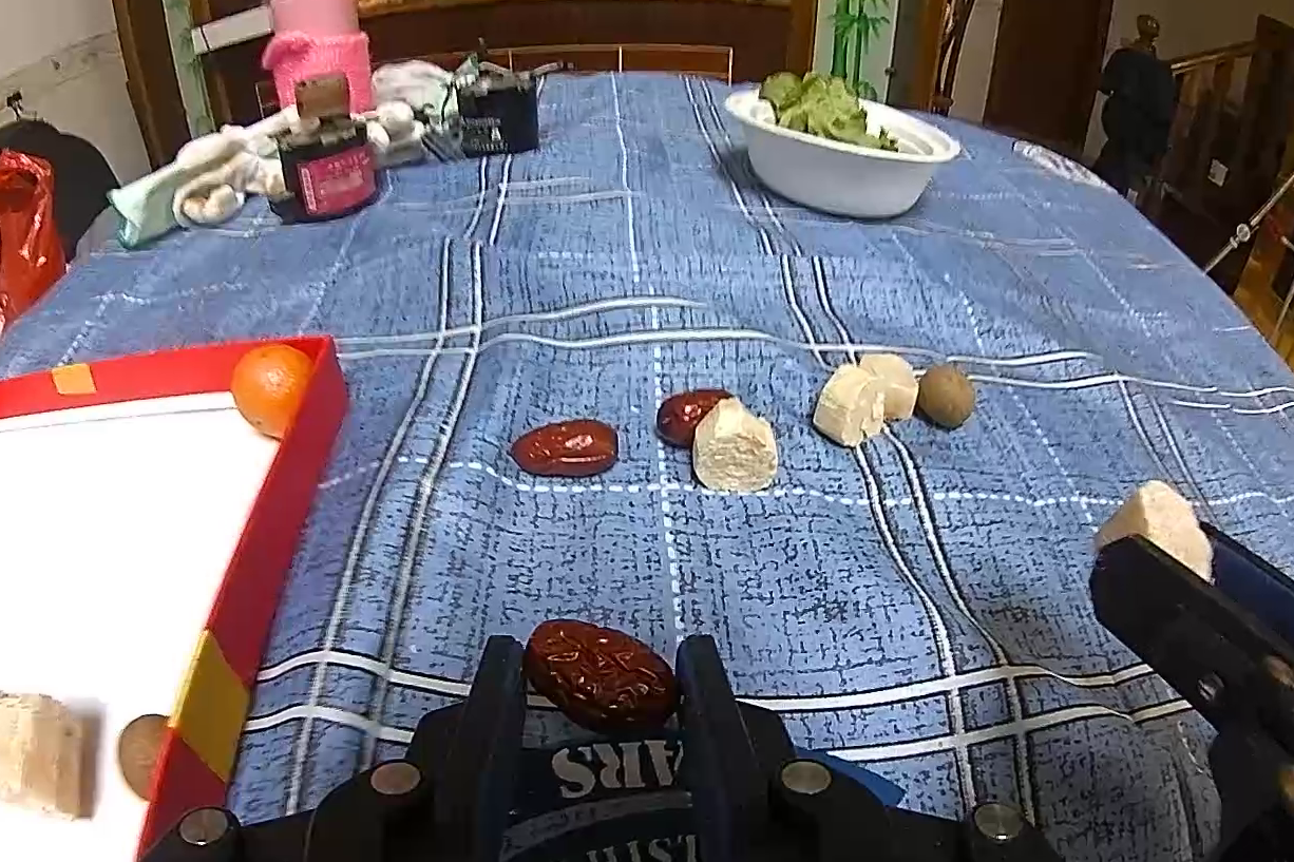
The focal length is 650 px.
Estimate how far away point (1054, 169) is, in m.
0.468
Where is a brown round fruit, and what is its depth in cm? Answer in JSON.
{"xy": [945, 397], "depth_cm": 20.8}
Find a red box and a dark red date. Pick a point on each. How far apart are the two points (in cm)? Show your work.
Red box: at (304, 426), depth ≈ 18.4 cm
Dark red date: at (602, 674), depth ≈ 11.4 cm
Difference across the image ≈ 10.4 cm
Depth difference = 18.4 - 11.4 = 7.0 cm
Distance = √(difference across the image² + depth difference²) = √(10.4² + 7.0²) = 12.5 cm
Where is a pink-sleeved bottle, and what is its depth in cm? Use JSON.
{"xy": [317, 31], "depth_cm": 36.6}
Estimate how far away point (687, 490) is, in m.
0.193
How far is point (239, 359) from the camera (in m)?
0.213
